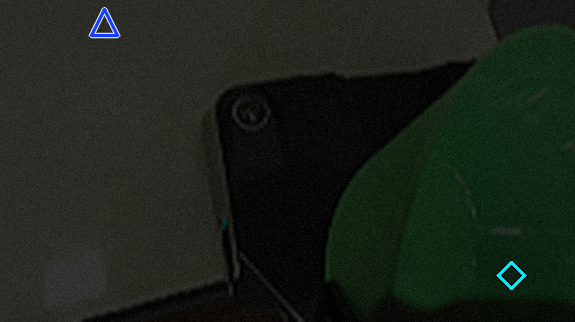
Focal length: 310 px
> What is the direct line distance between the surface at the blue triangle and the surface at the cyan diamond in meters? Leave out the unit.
0.929
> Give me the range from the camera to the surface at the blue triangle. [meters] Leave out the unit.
0.771
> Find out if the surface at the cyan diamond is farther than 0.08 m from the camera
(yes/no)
Yes
